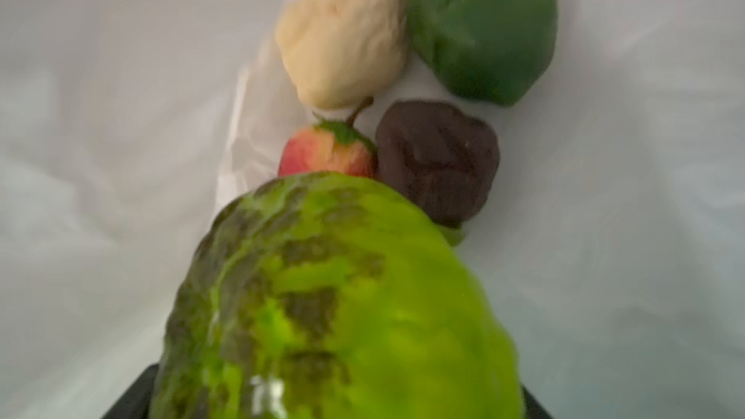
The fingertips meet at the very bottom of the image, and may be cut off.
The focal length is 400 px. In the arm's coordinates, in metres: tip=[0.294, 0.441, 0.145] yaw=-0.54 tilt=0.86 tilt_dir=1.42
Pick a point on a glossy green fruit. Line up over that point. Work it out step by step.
Glossy green fruit: at (335, 357)
Going straight down, the gripper lands at: (328, 392)
Error right in the image ~ 0.017 m
Error up in the image ~ 0.011 m
Image right, in the arm's axes = (cos(yaw), sin(yaw)) = (cos(-0.54), sin(-0.54)) = (0.858, -0.514)
Image up, in the arm's axes = (-sin(yaw), cos(yaw)) = (0.514, 0.858)
Move = error right * image right + error up * image up = 0.017 * (0.858, -0.514) + 0.011 * (0.514, 0.858) = (0.020, 0.001) m
Goal = tip + move = (0.294, 0.441) + (0.020, 0.001) = (0.314, 0.442) m
Length of the move = sqrt(0.020**2 + 0.001**2) = 0.02002 m
Lined up before moving (within 0.02 m)? 0.02002 >= 0.02, so no
